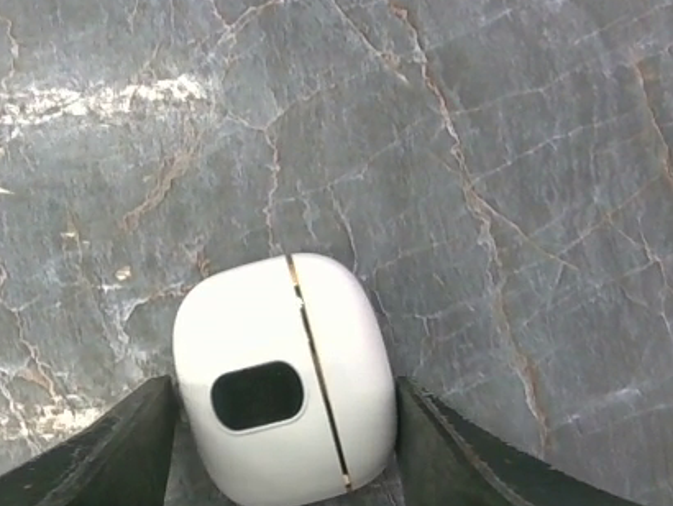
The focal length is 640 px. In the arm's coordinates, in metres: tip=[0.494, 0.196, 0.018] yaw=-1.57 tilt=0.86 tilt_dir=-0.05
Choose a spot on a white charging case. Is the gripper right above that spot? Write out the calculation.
White charging case: pixel (283, 368)
Spot straight below the gripper: (284, 401)
Gap right in the image ≈ -0.001 m
Gap up in the image ≈ 0.010 m
Image right, in the arm's axes = (cos(yaw), sin(yaw)) = (cos(-1.57), sin(-1.57)) = (0.001, -1.000)
Image up, in the arm's axes = (-sin(yaw), cos(yaw)) = (1.000, 0.001)
Move = gap right × image right + gap up × image up = -0.001 × (0.001, -1.000) + 0.010 × (1.000, 0.001) = (0.010, 0.001) m
Target = tip + move = (0.494, 0.196) + (0.010, 0.001) = (0.504, 0.197) m
Length of the move = √(0.010² + 0.001²) = 0.010 m
Lined up (within 0.02 m)? 0.010 < 0.02, so yes
